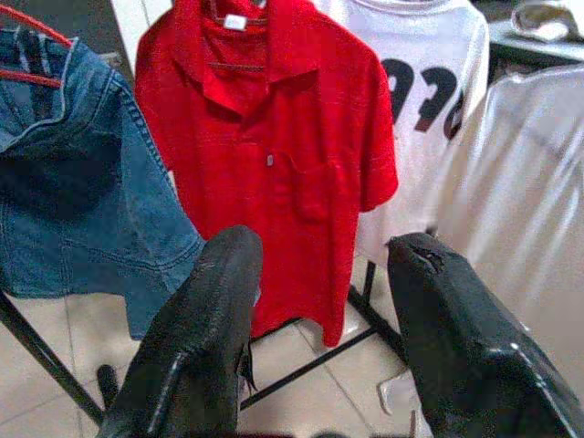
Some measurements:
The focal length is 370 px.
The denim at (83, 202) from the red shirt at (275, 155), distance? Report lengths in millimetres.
approx. 252 mm
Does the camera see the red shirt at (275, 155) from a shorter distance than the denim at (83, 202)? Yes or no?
no
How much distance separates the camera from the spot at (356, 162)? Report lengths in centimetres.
approx. 50.6 cm
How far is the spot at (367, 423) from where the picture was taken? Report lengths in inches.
approx. 32.0 in
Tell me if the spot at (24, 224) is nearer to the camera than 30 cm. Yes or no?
no
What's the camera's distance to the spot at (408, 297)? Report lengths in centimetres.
approx. 8.4 cm
